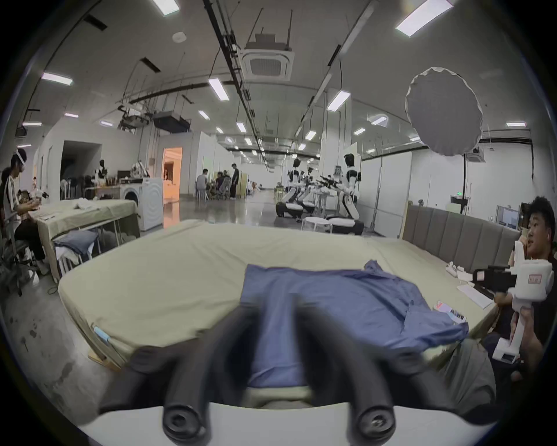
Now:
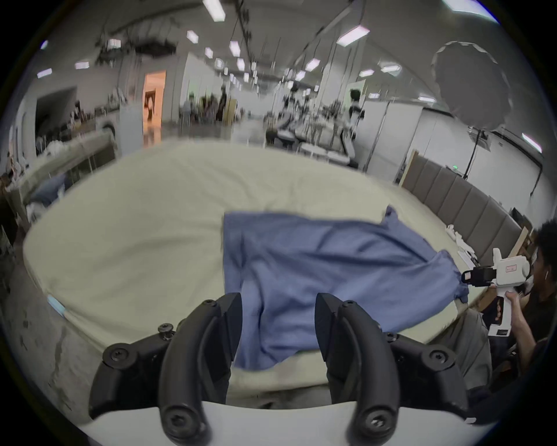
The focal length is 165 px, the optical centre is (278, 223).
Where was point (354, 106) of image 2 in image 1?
[350, 170]
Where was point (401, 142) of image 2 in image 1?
[400, 192]
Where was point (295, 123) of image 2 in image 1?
[302, 194]
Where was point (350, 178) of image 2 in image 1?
[348, 243]
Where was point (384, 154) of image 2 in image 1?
[387, 207]
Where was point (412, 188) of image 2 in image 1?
[411, 237]
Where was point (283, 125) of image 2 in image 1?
[290, 199]
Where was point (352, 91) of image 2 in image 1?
[347, 157]
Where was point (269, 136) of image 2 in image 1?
[278, 211]
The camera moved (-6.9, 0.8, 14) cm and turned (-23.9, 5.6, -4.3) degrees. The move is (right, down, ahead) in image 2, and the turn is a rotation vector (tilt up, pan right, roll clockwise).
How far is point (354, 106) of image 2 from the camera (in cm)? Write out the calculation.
In image 1: (350, 170)
Lens distortion: too large to triangulate
Estimated depth ≈ 195.5 cm
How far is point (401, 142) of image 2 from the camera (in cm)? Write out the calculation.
In image 1: (400, 192)
Lens distortion: too large to triangulate
Estimated depth ≈ 220.7 cm
